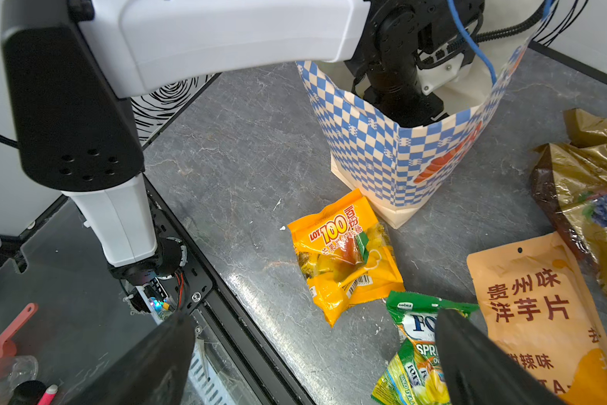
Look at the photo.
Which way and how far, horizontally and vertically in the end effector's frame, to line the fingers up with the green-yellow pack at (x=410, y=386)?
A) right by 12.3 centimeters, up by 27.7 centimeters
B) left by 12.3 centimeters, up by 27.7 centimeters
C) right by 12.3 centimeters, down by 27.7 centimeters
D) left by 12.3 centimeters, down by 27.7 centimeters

C

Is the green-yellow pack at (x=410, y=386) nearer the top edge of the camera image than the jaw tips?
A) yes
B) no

B

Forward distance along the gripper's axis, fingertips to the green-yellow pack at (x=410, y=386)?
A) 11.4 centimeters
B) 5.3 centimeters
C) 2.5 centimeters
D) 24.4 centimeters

A

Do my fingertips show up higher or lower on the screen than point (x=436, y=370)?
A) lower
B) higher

B

